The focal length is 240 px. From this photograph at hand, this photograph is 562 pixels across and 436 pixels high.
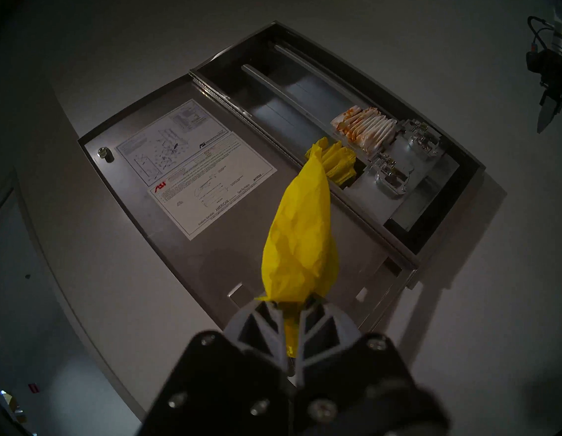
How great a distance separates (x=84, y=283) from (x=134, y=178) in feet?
1.790

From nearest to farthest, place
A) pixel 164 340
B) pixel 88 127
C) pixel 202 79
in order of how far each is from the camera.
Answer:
pixel 202 79, pixel 88 127, pixel 164 340

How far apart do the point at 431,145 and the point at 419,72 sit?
12.12 inches

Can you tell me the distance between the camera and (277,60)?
652 millimetres

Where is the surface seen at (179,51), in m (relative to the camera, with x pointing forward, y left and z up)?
(0.685, 0.314, 0.512)

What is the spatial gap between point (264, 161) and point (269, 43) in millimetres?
398

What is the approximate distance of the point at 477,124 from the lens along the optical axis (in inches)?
21.70

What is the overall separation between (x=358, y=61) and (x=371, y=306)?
2.129 feet

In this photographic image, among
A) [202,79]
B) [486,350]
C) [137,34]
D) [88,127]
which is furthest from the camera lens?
[137,34]

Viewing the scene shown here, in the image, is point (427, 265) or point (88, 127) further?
point (88, 127)

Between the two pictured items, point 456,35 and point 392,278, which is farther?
point 456,35

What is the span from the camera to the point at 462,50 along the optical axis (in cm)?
64.2

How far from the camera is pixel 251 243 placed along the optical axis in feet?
1.346

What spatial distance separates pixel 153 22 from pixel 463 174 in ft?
3.614

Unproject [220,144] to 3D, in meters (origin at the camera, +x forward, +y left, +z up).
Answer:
(0.489, 0.124, 0.150)

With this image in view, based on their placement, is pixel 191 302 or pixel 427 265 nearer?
pixel 427 265

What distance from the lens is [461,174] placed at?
457 mm

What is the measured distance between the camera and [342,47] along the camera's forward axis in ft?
2.185

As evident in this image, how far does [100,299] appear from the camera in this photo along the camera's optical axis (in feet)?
2.298

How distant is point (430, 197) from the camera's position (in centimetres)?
44.7

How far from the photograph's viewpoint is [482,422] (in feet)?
1.098

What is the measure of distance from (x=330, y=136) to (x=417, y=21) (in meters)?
0.641

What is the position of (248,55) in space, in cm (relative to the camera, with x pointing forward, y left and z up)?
(63.2, 9.1, 44.7)
